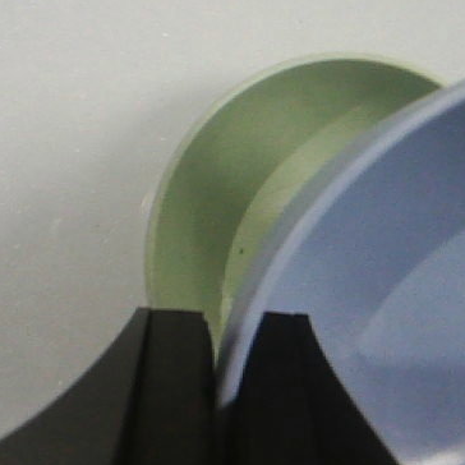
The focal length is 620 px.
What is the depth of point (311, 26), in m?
0.26
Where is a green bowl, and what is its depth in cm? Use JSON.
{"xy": [240, 166], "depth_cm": 23.3}
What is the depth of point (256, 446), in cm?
7.9
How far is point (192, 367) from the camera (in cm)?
9.7
